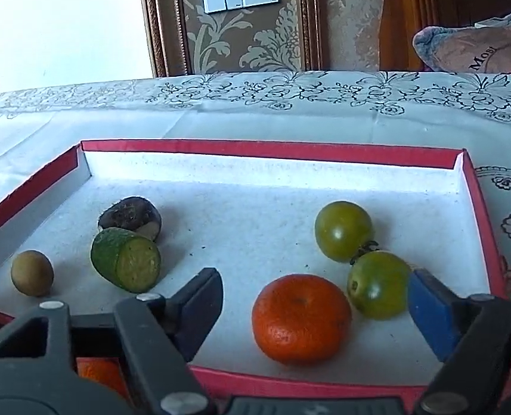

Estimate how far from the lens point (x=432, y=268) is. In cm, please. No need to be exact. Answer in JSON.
{"result_cm": 23}
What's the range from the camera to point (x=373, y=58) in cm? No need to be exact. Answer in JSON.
{"result_cm": 118}
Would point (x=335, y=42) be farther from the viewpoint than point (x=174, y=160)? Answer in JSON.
{"result": true}
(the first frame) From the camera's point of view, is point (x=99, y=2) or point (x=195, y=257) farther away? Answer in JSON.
{"result": "point (x=99, y=2)"}
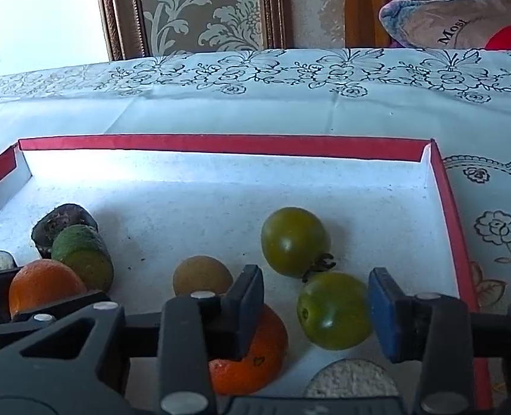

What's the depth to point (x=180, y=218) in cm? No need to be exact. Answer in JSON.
{"result_cm": 27}
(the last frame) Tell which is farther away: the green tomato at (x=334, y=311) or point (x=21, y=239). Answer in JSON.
{"result": "point (x=21, y=239)"}
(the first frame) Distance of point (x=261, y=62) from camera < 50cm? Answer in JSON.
{"result": false}
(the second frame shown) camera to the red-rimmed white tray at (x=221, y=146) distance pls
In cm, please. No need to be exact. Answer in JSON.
{"result_cm": 29}
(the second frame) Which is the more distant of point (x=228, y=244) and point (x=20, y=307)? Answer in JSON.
{"result": "point (x=228, y=244)"}
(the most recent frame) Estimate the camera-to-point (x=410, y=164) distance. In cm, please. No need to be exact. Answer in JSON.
{"result_cm": 26}
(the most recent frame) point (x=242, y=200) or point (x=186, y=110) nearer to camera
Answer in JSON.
{"result": "point (x=242, y=200)"}
